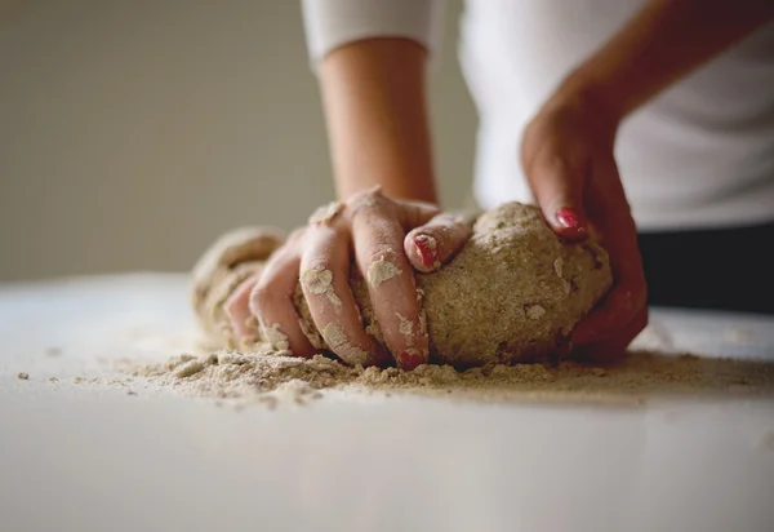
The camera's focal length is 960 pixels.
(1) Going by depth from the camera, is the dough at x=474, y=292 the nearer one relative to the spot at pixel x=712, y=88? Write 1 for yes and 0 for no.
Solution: 1
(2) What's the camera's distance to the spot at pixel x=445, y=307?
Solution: I'd say 47.5 cm.
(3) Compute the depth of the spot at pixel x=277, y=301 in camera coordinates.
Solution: It's about 48.7 cm away.
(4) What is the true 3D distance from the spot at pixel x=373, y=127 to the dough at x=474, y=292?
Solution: ~21.1 cm
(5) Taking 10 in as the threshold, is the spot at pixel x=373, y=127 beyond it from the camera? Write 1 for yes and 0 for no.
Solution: 1
